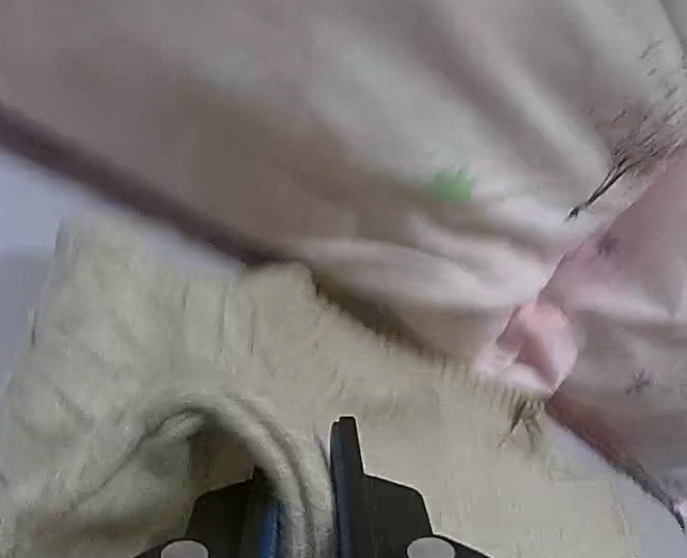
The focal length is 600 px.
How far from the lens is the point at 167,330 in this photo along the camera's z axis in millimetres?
192

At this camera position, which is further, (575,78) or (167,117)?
(575,78)

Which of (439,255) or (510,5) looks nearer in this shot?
(510,5)

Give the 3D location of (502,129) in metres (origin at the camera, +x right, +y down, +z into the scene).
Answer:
(0.061, -0.058, 0.221)

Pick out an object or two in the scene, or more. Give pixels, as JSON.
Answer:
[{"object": "cream cable-knit garment", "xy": [123, 435]}]

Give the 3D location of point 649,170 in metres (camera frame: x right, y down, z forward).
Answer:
(0.161, -0.058, 0.283)

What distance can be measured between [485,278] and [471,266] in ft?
0.04

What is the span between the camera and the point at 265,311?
232mm

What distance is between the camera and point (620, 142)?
25.2cm

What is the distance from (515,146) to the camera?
230 mm

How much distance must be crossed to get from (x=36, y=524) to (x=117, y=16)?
0.456 ft

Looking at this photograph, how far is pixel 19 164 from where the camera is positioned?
0.18 meters

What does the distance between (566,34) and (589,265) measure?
0.19 m

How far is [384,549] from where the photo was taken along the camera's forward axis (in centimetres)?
8.2

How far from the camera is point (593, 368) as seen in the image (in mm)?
362

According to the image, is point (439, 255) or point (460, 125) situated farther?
point (439, 255)

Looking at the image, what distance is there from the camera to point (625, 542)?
0.41 m

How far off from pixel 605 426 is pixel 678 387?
74mm
